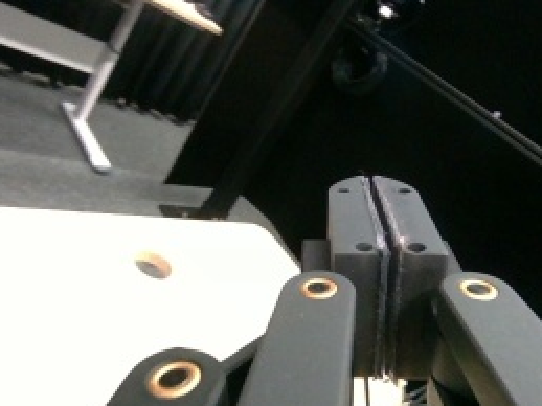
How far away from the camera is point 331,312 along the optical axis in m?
0.06

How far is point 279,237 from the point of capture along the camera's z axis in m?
1.91

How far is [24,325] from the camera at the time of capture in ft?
1.29

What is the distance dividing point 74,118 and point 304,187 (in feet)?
3.56

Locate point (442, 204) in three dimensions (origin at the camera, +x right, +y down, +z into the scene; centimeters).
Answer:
(55.2, 0.4, 140.9)

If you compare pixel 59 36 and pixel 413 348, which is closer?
pixel 413 348

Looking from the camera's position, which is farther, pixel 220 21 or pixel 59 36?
pixel 220 21

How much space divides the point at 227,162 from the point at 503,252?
3.502 ft

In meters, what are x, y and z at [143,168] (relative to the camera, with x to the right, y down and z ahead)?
(-0.574, -0.161, 2.158)

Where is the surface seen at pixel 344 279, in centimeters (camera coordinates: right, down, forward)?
(1.2, 1.2, 7.2)

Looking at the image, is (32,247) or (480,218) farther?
(480,218)

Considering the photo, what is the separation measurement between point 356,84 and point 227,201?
0.70 m

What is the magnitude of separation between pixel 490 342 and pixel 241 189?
184.2cm

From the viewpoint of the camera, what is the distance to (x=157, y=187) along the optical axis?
208.3cm

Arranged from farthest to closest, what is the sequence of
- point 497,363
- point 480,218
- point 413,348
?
point 480,218 > point 413,348 > point 497,363

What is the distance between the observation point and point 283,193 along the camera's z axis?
1913 millimetres

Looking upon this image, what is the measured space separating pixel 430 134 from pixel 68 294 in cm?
126.6

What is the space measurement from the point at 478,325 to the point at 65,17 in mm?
2329

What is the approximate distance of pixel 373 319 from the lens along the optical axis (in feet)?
0.27

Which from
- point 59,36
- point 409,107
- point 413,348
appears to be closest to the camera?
point 413,348

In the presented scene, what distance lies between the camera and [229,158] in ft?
5.99

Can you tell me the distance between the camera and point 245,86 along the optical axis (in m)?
1.65

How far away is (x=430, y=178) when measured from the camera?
56.77 inches
